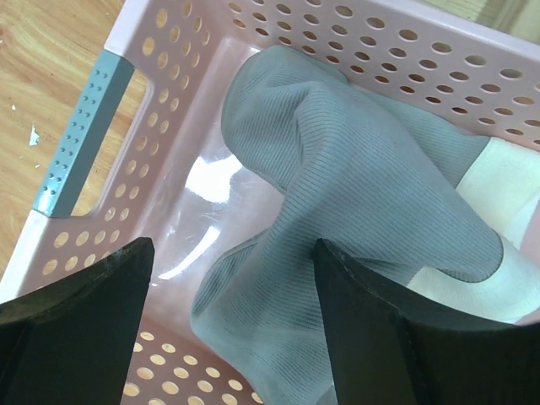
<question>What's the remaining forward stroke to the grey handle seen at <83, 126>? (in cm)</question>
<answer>4.7 cm.</answer>
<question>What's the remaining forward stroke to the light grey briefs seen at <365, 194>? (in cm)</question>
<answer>1.2 cm.</answer>
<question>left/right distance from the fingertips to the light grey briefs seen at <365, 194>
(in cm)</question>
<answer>Right: 5.2 cm.</answer>
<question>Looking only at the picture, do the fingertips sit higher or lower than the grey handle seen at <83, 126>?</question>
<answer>Lower.</answer>
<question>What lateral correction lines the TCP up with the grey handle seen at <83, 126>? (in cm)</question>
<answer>Left: 6.7 cm.</answer>
